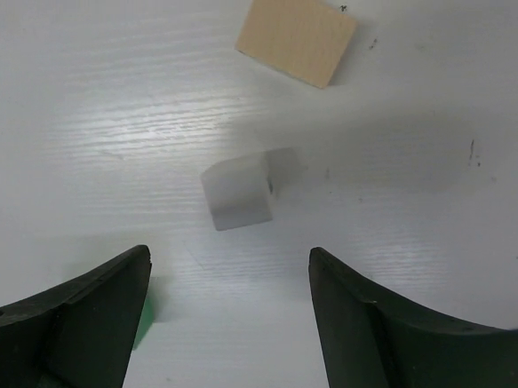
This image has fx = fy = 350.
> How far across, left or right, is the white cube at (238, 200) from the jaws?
4 mm right
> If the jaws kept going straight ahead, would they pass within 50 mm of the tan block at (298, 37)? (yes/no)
no
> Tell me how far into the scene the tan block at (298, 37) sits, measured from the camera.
147 mm
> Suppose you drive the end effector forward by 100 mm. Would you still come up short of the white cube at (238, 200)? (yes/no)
no
